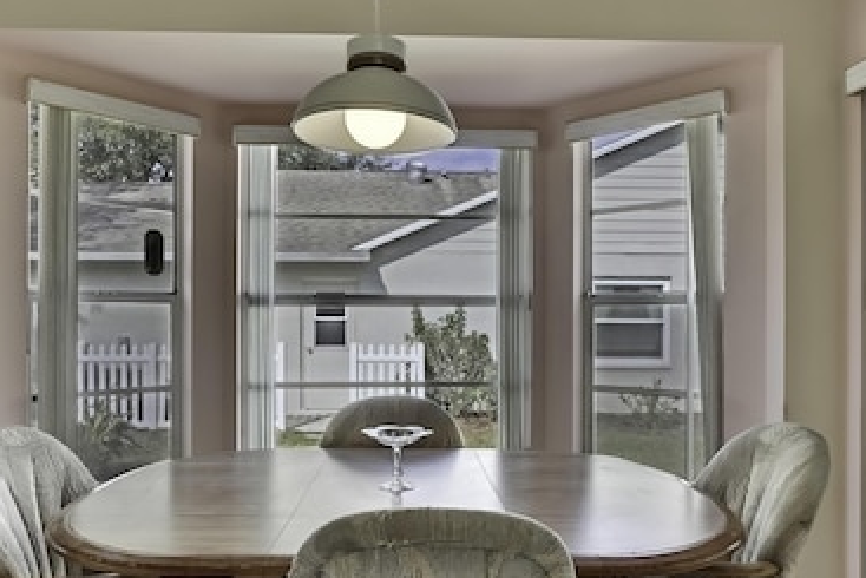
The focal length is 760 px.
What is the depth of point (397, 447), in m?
2.199
